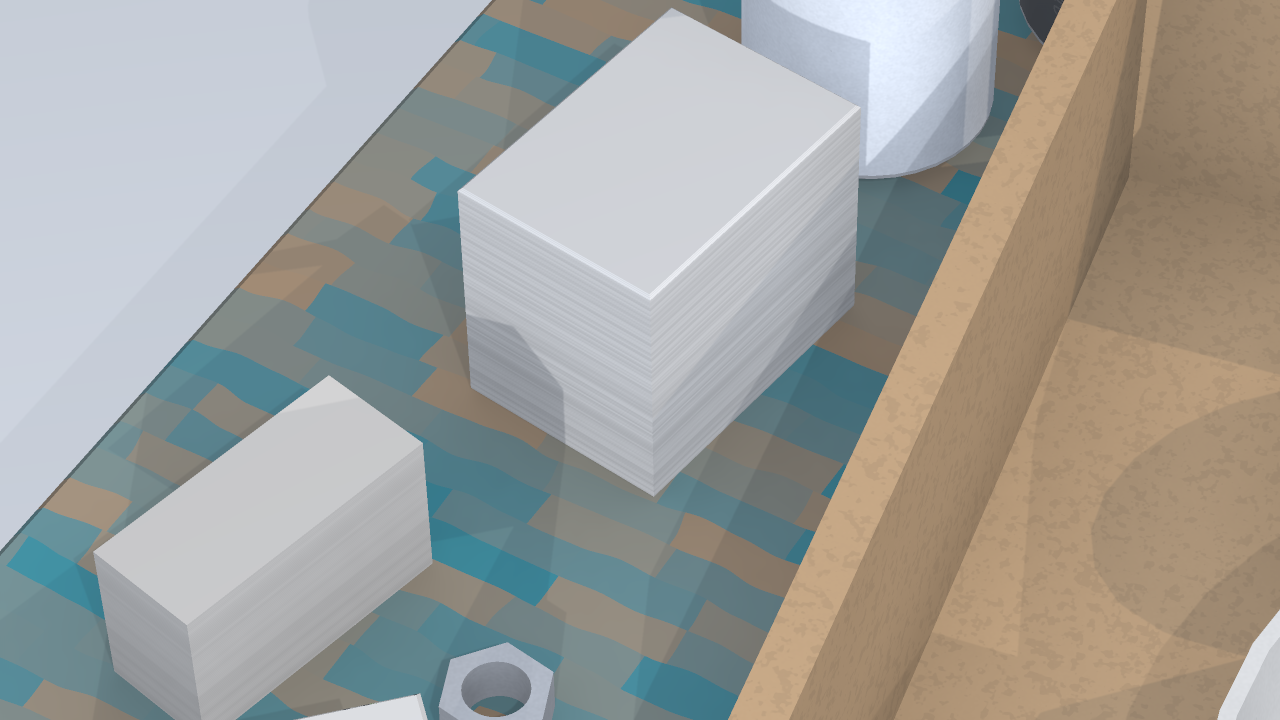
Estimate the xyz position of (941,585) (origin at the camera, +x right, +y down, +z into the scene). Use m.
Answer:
(0.056, 0.042, 0.754)

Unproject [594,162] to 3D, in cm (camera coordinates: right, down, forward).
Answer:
(-0.9, -3.7, 76.7)

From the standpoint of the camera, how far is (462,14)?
193.3 centimetres

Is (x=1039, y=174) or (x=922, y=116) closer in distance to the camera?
(x=1039, y=174)

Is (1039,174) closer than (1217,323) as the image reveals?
Yes

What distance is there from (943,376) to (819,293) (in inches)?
3.97

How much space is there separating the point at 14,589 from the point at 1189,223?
0.25 meters

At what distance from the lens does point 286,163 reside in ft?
6.12

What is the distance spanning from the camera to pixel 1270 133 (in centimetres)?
81.5

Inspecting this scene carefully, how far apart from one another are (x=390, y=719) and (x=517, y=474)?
0.15 metres

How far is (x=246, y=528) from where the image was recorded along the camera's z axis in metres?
0.74

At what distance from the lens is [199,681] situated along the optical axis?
73.3 cm

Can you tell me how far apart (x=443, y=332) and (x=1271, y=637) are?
201 mm

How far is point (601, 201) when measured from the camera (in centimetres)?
76.0

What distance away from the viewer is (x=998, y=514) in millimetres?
777

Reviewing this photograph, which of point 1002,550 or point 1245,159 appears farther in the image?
point 1245,159

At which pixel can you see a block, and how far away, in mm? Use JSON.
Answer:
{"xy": [266, 556], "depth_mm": 731}

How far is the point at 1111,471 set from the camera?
2.571 feet
